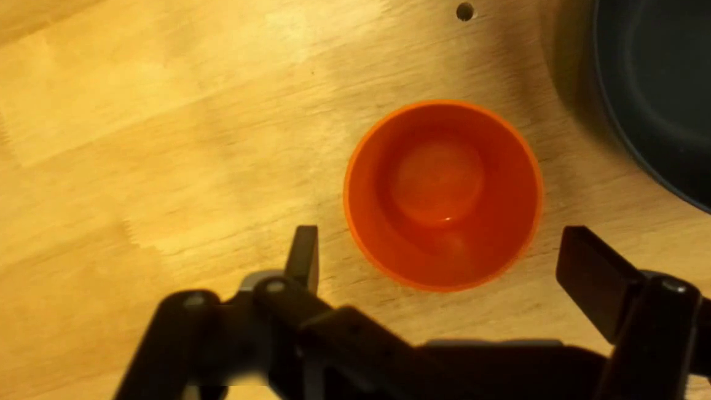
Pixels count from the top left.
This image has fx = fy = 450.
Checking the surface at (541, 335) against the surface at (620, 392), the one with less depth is the surface at (620, 392).
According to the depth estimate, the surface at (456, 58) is 257 mm from the camera.
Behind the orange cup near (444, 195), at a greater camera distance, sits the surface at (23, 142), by 48 mm.
